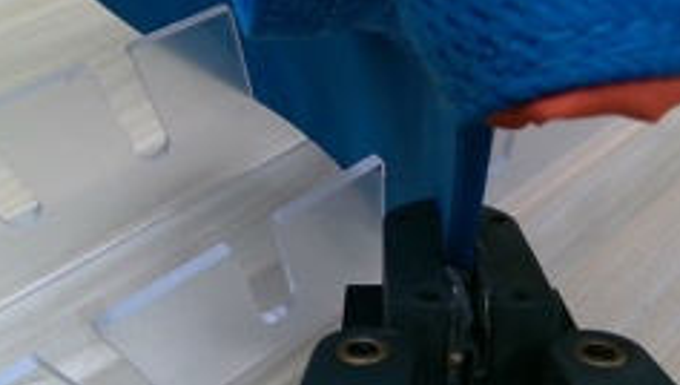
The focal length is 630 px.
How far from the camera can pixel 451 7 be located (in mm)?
62

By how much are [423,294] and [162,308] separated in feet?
0.206

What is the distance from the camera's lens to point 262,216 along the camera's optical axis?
0.692 ft

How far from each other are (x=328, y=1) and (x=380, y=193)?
2.27 inches

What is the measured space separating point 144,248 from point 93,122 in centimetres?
5.0

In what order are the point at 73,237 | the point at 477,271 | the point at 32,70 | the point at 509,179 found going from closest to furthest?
the point at 477,271, the point at 73,237, the point at 509,179, the point at 32,70

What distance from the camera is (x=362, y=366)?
6.9cm

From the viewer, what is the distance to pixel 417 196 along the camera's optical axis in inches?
5.14

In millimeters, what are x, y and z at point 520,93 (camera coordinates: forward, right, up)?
(60, 18, 10)

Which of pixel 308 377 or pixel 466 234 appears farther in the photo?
pixel 466 234

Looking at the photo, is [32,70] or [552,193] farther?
[32,70]

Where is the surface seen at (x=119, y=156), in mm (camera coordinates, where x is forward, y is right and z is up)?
(181, -61, 10)

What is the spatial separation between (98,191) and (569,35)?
0.151 m

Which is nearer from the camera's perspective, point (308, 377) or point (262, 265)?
point (308, 377)

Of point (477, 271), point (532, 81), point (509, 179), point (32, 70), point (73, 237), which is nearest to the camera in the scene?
point (532, 81)

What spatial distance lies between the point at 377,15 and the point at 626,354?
0.059m

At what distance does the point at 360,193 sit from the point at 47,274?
11.3cm

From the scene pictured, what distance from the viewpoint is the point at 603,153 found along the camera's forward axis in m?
0.231

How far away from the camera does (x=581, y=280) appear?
198mm

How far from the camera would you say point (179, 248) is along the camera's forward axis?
8.00 inches

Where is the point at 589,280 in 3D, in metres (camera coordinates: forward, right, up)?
(0.198, 0.083, -0.029)

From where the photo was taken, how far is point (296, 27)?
0.096m

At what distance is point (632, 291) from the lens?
0.196 metres
